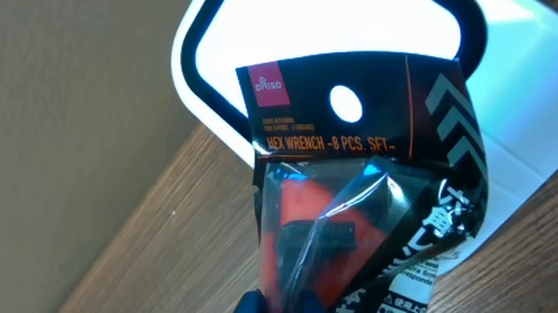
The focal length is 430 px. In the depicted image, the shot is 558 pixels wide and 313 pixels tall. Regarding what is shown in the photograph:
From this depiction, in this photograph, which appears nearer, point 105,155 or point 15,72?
point 15,72

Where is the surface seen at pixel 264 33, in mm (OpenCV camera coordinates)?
(-5, -41, 140)

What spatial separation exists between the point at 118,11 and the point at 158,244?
162mm

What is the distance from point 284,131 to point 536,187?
9.7 centimetres

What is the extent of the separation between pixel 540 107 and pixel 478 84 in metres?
0.019

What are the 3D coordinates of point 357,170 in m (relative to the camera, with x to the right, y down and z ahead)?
(0.018, 0.003, 0.096)

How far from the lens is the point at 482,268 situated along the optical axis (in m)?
0.165

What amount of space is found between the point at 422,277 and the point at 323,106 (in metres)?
0.048

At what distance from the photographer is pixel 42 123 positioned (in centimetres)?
25.0

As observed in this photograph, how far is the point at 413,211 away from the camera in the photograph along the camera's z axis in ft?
0.301

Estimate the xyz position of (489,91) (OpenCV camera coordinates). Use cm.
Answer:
(5.7, -1.7, 11.4)

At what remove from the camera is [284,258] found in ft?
0.316

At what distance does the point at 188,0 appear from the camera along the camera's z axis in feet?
0.774

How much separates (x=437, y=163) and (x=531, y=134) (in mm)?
49

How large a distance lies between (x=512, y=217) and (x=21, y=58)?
239 millimetres

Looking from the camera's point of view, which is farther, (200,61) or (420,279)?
(200,61)

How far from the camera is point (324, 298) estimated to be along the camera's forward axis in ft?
0.315

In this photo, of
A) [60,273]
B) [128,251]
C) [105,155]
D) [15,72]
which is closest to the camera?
[15,72]

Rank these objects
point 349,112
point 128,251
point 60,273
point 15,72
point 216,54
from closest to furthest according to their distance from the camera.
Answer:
point 349,112
point 216,54
point 15,72
point 128,251
point 60,273

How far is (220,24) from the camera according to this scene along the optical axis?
14.8 centimetres

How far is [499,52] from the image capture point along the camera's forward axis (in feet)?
0.367

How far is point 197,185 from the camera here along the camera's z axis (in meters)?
0.282

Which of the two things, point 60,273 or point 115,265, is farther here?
point 60,273
